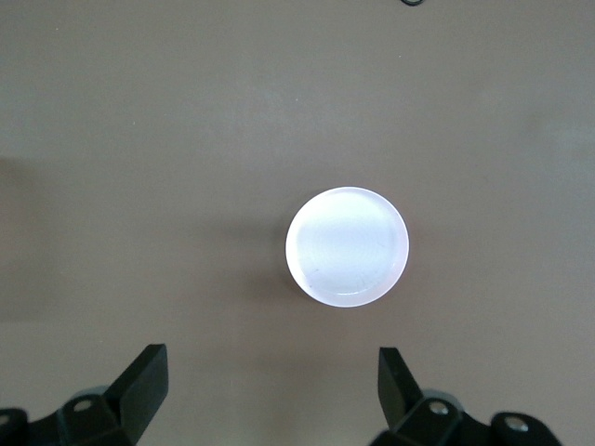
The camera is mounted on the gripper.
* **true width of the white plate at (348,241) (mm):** 184
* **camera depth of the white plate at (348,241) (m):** 0.553
